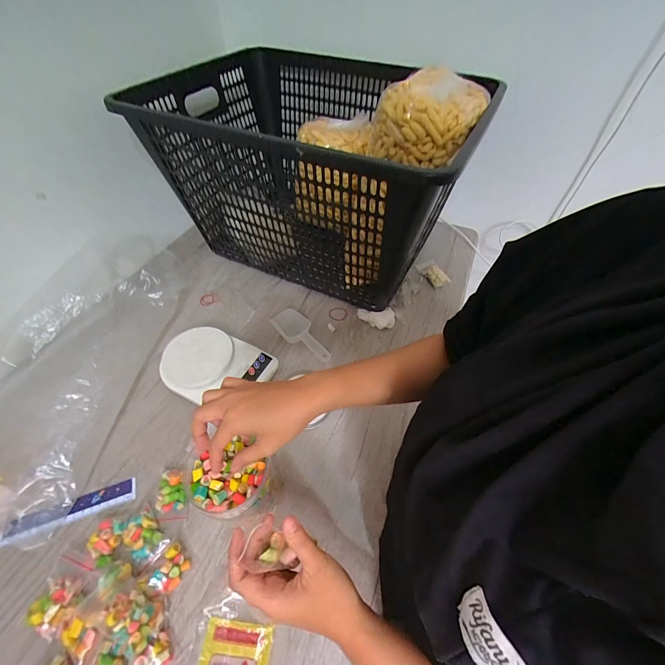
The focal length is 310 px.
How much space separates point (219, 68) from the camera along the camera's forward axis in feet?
2.138

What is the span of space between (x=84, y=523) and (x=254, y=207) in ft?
1.652

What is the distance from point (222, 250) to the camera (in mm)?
705

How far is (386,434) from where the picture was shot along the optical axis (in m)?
0.477

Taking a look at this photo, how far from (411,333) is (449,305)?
12.7 centimetres

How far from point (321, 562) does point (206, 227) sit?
620 mm

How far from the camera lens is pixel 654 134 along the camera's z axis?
1.880ft

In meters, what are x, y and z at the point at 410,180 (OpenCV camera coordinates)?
(0.087, -0.168, 0.346)

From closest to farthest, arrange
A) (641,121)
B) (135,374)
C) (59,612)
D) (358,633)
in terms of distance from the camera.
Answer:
(358,633) → (59,612) → (135,374) → (641,121)

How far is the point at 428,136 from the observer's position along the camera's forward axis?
17.02 inches

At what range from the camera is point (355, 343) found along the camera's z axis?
598mm

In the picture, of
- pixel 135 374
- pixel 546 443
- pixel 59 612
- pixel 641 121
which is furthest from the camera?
pixel 641 121

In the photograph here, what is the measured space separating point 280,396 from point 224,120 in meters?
0.704

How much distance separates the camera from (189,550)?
1.268ft

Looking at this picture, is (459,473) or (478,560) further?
(459,473)

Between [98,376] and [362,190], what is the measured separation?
455 millimetres

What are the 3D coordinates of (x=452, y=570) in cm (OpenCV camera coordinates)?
(6.5, 12.9, 17.0)

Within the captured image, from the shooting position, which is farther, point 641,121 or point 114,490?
point 641,121

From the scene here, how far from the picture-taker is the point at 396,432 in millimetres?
479

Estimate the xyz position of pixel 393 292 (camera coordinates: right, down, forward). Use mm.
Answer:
(122, -80, 631)

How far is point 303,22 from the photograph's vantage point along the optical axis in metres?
0.528

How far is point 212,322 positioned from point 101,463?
0.283 m

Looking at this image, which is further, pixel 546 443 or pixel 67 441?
pixel 67 441
